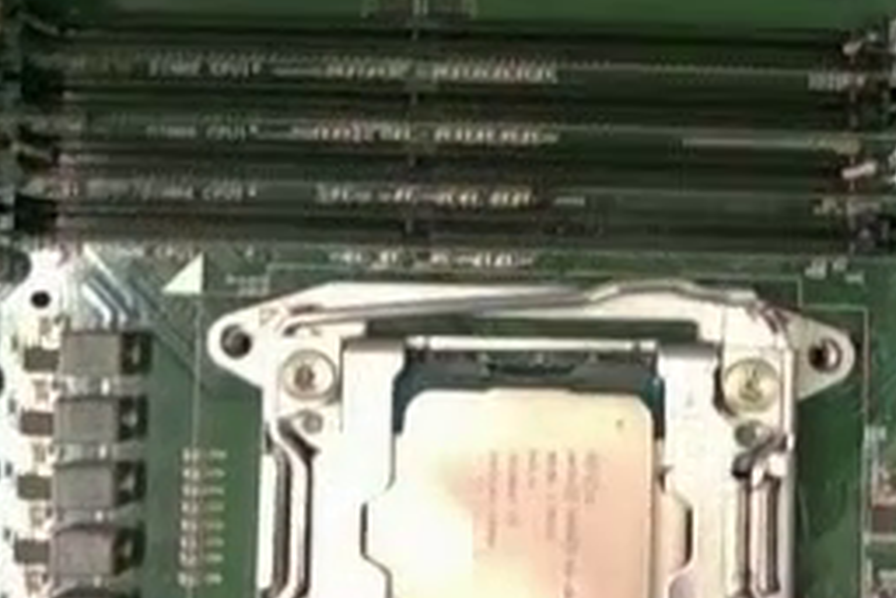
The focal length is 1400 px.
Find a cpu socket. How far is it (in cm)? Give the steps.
Pixel: (526, 487)
Edge pixels: (260, 526), (792, 526)
Size in the image = 792 - 260 = 532 px
Actual size ~ 8.3 cm
Distance from the camera = focal length * actual size / size in the image = 1400 * 8.3 / 532 = 21.8 cm
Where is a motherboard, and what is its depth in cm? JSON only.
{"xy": [113, 452], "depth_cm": 21.9}
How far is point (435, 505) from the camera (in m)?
0.214
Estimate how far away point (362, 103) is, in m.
0.223
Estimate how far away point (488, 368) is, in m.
0.219
